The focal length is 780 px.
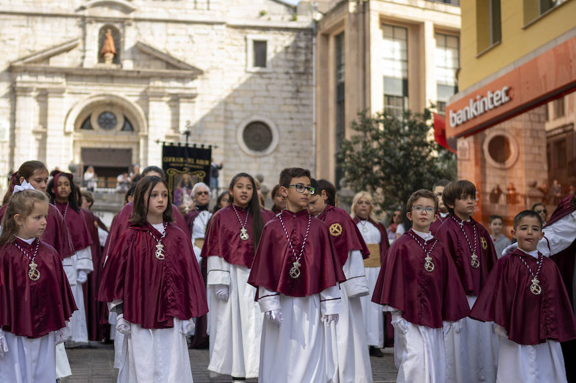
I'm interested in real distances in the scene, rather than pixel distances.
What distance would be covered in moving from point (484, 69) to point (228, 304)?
10.0m

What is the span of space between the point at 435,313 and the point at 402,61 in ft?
107

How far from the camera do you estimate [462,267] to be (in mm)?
7179

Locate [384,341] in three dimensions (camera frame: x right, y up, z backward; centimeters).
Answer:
(135, -212, -1107)

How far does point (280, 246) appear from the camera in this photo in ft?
19.6

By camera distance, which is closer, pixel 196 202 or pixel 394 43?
pixel 196 202

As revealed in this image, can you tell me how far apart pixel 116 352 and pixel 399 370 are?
2.25 m

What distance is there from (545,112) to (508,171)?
158 cm

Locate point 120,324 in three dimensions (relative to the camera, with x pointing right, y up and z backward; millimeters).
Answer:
(-1156, -920, -5297)

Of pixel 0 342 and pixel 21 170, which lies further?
pixel 21 170

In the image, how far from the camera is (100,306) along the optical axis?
10.6 metres

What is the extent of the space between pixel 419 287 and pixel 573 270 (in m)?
1.27

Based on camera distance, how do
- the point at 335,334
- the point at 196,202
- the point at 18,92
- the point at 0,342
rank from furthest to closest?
the point at 18,92 > the point at 196,202 > the point at 335,334 > the point at 0,342

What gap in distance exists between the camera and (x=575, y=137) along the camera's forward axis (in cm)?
1291

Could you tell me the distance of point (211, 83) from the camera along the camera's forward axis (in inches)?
1462

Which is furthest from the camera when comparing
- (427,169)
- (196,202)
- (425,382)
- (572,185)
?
(427,169)

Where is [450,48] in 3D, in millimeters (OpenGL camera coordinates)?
(7925, 7029, -39086)

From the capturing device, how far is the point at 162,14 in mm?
36527

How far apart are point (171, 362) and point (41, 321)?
94 centimetres

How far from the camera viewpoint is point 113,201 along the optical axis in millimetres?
29753

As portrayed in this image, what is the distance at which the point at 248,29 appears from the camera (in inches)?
1504

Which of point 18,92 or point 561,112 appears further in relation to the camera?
point 18,92

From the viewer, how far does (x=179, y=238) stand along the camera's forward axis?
564 cm
